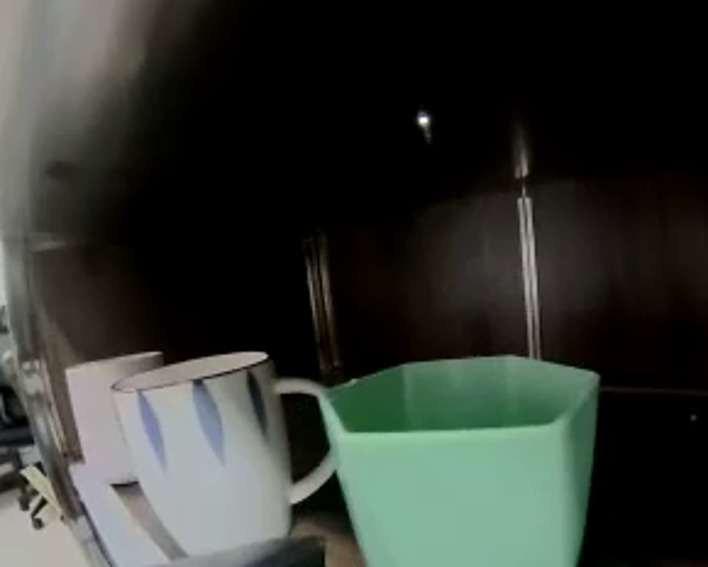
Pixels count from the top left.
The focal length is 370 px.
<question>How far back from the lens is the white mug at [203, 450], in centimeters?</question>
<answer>That's 14.5 cm.</answer>
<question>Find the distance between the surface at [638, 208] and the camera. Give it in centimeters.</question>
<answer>30.0 cm or so.</answer>
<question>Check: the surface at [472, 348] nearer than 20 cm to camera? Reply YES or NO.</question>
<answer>NO</answer>
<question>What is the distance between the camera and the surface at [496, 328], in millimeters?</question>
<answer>I'd say 430 mm.</answer>
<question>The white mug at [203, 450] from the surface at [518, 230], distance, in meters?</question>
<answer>~0.382 m</answer>
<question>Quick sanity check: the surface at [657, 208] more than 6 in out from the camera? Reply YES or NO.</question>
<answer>YES</answer>
